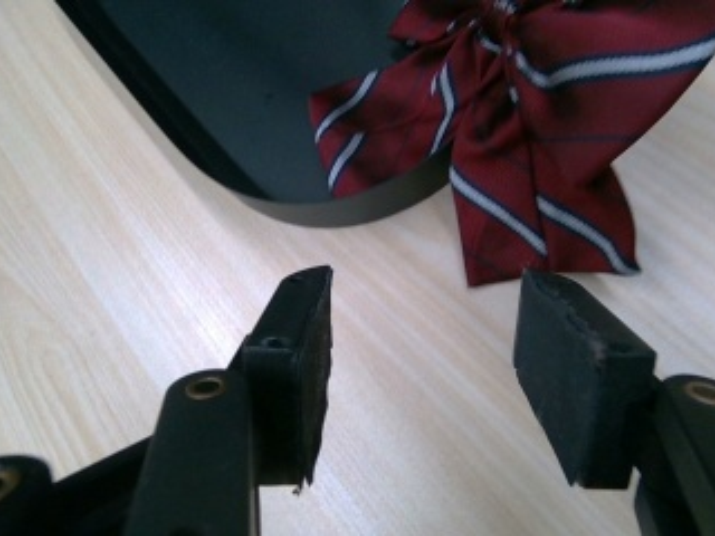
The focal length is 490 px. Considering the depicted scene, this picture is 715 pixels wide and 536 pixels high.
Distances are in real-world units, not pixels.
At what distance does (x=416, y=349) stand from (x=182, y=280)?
110 millimetres

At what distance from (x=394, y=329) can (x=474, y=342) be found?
3.1cm

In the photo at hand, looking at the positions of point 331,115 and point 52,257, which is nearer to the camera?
point 331,115

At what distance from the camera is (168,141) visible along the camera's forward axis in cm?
24.1

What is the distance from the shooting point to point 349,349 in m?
0.193

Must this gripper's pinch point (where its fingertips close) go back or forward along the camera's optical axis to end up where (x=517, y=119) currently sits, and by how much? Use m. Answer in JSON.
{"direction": "forward", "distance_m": 0.039}

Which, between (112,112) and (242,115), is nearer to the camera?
(242,115)

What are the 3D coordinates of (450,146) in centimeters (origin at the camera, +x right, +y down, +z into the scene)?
(3.3, -4.4, 17.2)

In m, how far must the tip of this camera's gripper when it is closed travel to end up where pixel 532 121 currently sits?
0.070

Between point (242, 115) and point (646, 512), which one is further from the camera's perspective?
point (242, 115)

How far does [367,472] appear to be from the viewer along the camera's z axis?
0.591 feet

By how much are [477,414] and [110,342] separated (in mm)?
163

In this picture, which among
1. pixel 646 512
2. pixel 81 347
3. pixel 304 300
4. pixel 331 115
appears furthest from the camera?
pixel 81 347

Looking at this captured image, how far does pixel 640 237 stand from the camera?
6.86 inches

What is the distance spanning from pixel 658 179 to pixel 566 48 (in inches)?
3.08

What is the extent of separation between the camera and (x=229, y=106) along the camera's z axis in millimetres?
235

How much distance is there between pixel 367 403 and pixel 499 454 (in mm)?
51

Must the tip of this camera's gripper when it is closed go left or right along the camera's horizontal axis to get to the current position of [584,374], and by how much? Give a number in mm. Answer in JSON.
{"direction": "right", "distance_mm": 21}

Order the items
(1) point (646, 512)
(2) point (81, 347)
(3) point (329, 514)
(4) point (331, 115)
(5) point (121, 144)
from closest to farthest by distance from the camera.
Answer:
(1) point (646, 512) < (3) point (329, 514) < (4) point (331, 115) < (2) point (81, 347) < (5) point (121, 144)

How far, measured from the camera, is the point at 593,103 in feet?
0.405

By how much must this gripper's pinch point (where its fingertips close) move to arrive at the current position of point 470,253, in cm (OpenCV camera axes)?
(2.9, -1.2, 7.0)

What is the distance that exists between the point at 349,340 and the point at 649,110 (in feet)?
0.418

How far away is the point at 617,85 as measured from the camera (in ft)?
0.390

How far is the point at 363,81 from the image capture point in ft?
0.686

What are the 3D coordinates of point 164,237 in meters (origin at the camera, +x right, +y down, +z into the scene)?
(-0.089, -0.014, 0.228)

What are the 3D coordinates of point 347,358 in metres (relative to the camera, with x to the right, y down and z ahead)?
(-0.004, 0.036, 0.192)

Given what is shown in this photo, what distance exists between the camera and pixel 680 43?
111mm
